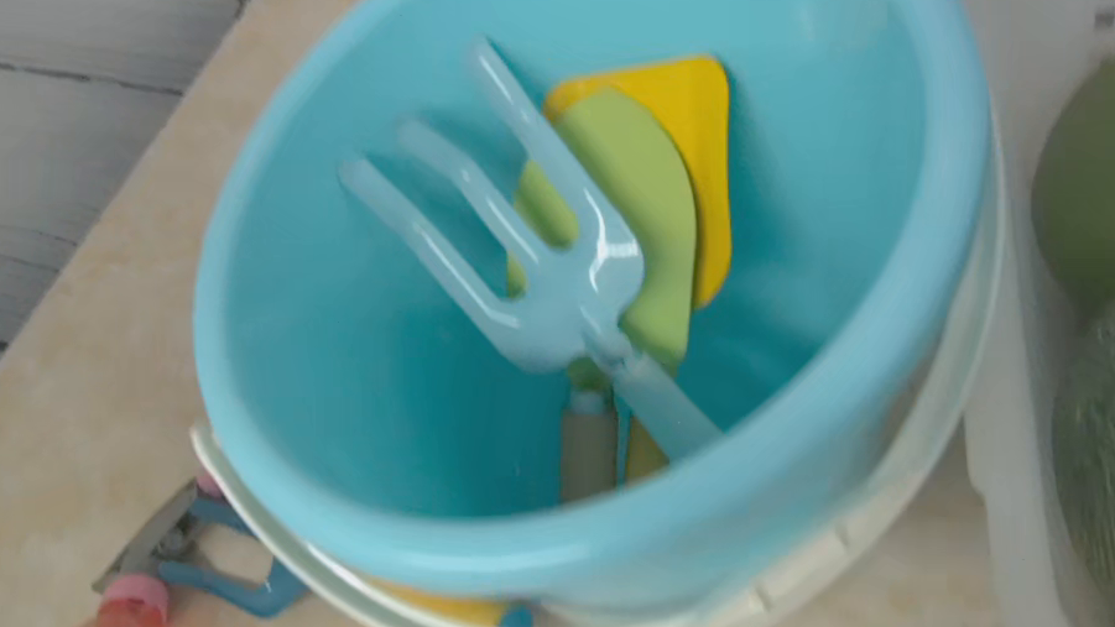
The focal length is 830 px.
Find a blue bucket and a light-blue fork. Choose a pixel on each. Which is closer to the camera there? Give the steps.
Blue bucket: pixel (882, 123), depth ≈ 22.9 cm
Light-blue fork: pixel (561, 324), depth ≈ 29.5 cm
Comparison: 22.9 < 29.5
Answer: blue bucket
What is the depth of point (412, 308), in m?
0.308
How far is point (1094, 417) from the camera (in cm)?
22.8
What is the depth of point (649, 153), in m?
0.297
